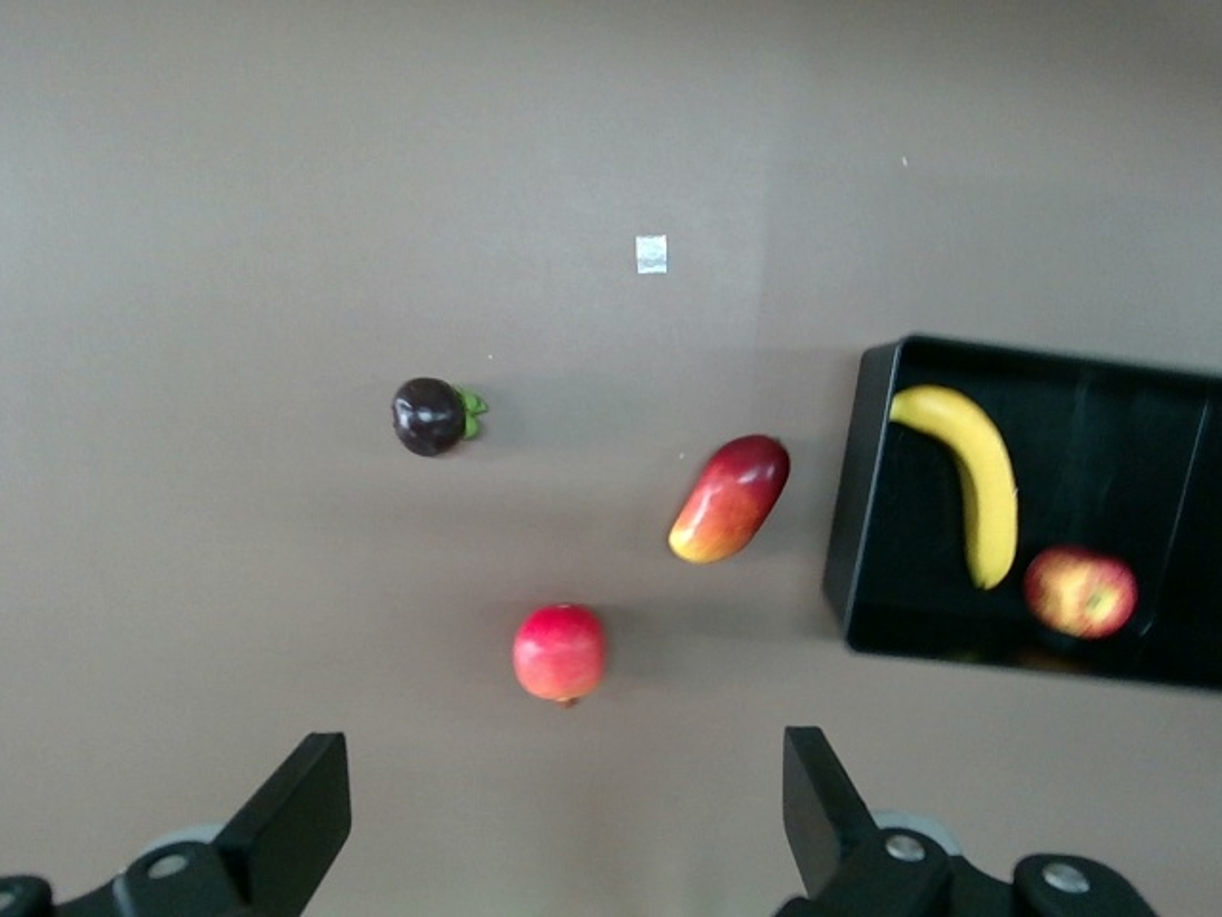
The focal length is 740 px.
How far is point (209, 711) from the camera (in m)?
0.670
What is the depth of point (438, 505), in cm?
63.8
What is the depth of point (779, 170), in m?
0.594
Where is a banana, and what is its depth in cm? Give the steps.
Location: (940, 411)
Opposite edges: (924, 385), (1013, 559)
Size in pixels = √((1013 - 924)² + (559 - 385)²) = 195 px
Real size ≈ 16.7 cm
Depth = focal length · real size / size in pixels = 740 · 16.7 / 195 = 63.4 cm
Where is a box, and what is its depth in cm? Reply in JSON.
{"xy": [1114, 444], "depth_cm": 63.3}
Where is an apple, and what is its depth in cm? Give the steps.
Location: (1079, 591)
Opposite edges: (1067, 632), (1093, 550)
Size in pixels = √((1093 - 1067)² + (632 - 550)²) = 86 px
Real size ≈ 7.1 cm
Depth = focal length · real size / size in pixels = 740 · 7.1 / 86 = 61.1 cm
